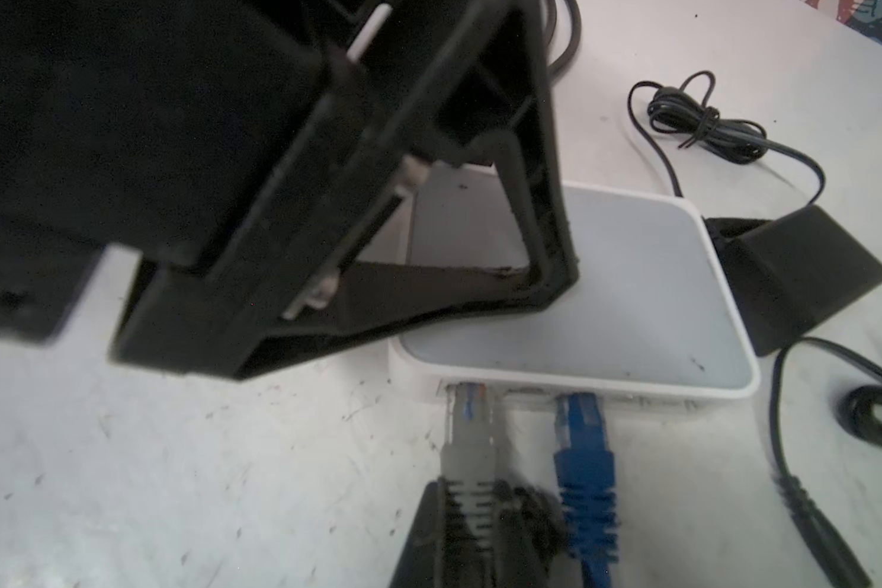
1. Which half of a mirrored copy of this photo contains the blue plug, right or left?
left
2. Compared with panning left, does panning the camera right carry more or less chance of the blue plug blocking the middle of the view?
more
